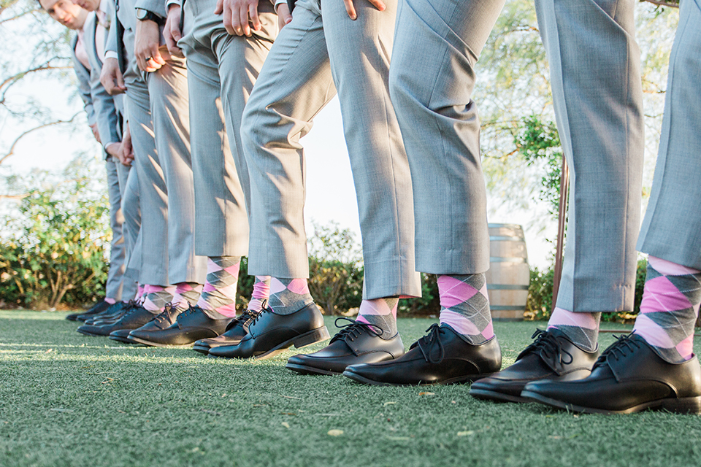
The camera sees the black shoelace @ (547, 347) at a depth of 1.3 m.
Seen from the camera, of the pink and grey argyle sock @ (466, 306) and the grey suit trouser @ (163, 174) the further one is the grey suit trouser.
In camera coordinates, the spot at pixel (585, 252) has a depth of 1.3 m.
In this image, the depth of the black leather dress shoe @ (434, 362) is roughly 1.4 m.
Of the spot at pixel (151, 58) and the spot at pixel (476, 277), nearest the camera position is the spot at pixel (476, 277).
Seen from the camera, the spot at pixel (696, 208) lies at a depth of 1.2 m.
